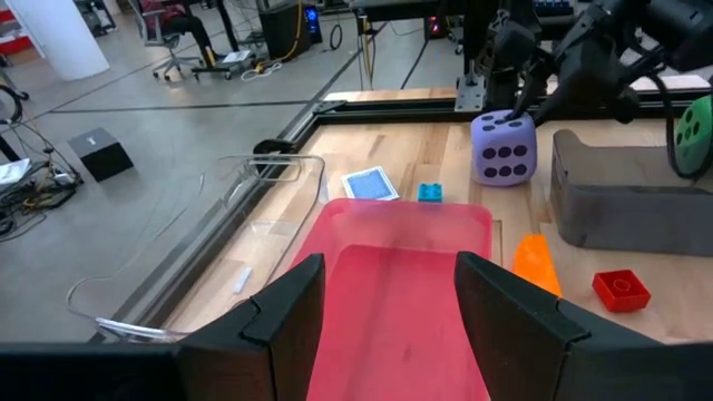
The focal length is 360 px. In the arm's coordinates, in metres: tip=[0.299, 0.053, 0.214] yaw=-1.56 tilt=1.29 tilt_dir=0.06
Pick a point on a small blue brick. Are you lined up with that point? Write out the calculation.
Small blue brick: at (429, 189)
Spot straight below the gripper: below the picture
Offset right in the picture: about 0.051 m
Offset up in the picture: about 0.330 m
Picture right, in the arm's axes = (cos(yaw), sin(yaw)) = (cos(-1.56), sin(-1.56)) = (0.011, -1.000)
Picture up, in the arm's axes = (-sin(yaw), cos(yaw)) = (1.000, 0.011)
Move = offset right * picture right + offset up * picture up = 0.051 * (0.011, -1.000) + 0.330 * (1.000, 0.011) = (0.331, -0.047) m
New position = tip + move = (0.299, 0.053) + (0.331, -0.047) = (0.630, 0.006) m
Length of the move = sqrt(0.331^2 + (-0.047)^2) = 0.334 m
Lined up (within 0.02 m)? 0.334 >= 0.02, so no
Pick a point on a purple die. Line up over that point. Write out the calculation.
Purple die: at (504, 138)
Spot straight below the gripper: below the picture
Offset right in the picture: about 0.150 m
Offset up in the picture: about 0.338 m
Picture right, in the arm's axes = (cos(yaw), sin(yaw)) = (cos(-1.56), sin(-1.56)) = (0.011, -1.000)
Picture up, in the arm's axes = (-sin(yaw), cos(yaw)) = (1.000, 0.011)
Move = offset right * picture right + offset up * picture up = 0.150 * (0.011, -1.000) + 0.338 * (1.000, 0.011) = (0.340, -0.146) m
New position = tip + move = (0.299, 0.053) + (0.340, -0.146) = (0.639, -0.093) m
Length of the move = sqrt(0.340^2 + (-0.146)^2) = 0.370 m
Lined up already (within 0.02 m)? 0.370 >= 0.02, so no
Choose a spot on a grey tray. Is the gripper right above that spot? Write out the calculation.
Grey tray: at (627, 207)
Spot straight below the gripper: below the picture
Offset right in the picture: about 0.227 m
Offset up in the picture: about 0.203 m
Picture right, in the arm's axes = (cos(yaw), sin(yaw)) = (cos(-1.56), sin(-1.56)) = (0.011, -1.000)
Picture up, in the arm's axes = (-sin(yaw), cos(yaw)) = (1.000, 0.011)
Move = offset right * picture right + offset up * picture up = 0.227 * (0.011, -1.000) + 0.203 * (1.000, 0.011) = (0.205, -0.225) m
New position = tip + move = (0.299, 0.053) + (0.205, -0.225) = (0.504, -0.172) m
Length of the move = sqrt(0.205^2 + (-0.225)^2) = 0.304 m
Lined up (within 0.02 m)? 0.304 >= 0.02, so no
